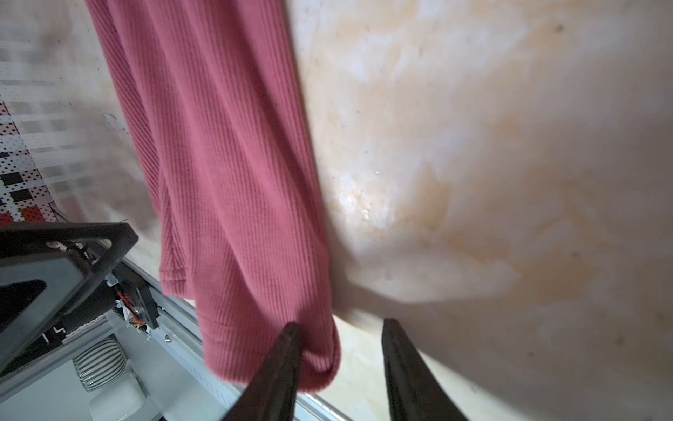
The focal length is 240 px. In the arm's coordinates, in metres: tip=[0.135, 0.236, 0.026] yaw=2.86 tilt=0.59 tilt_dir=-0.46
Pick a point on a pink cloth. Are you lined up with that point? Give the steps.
Pink cloth: pixel (225, 153)
Where the gripper would land: (357, 313)
Offset right in the picture ≈ -0.054 m
Offset up in the picture ≈ 0.065 m
Picture right, in the arm's axes = (cos(yaw), sin(yaw)) = (cos(2.86), sin(2.86)) = (-0.961, 0.278)
Picture up, in the arm's axes = (-sin(yaw), cos(yaw)) = (-0.278, -0.961)
Move = offset right * picture right + offset up * picture up = -0.054 * (-0.961, 0.278) + 0.065 * (-0.278, -0.961) = (0.034, -0.077) m
Goal = tip + move = (0.135, 0.236) + (0.034, -0.077) = (0.169, 0.159) m
Length of the move = sqrt(0.034^2 + (-0.077)^2) = 0.084 m
Lined up (within 0.02 m)? 0.084 >= 0.02, so no
